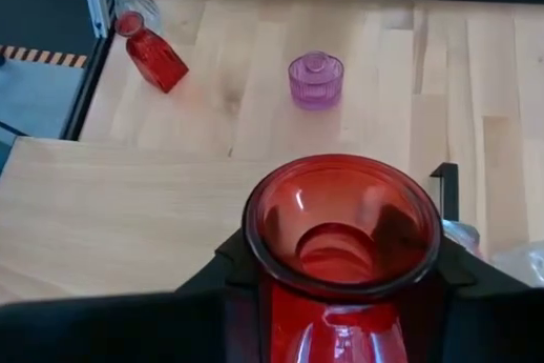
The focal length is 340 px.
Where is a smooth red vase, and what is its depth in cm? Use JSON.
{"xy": [341, 221], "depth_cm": 10.8}
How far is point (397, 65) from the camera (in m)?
0.497
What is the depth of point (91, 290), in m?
0.289
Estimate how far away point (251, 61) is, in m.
0.522
